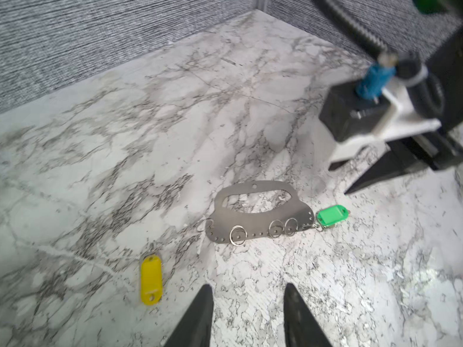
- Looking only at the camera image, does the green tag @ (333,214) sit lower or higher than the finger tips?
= Higher.
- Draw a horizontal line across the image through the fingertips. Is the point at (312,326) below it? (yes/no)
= Yes.
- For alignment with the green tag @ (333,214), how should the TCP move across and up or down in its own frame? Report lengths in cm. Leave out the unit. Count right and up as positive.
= (12.7, -7.8)
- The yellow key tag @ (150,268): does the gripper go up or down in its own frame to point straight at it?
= down
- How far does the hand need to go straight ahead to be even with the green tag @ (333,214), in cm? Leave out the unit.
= 17.0
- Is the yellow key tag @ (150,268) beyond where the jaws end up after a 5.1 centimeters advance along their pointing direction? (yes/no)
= Yes.
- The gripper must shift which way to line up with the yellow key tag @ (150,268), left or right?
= left
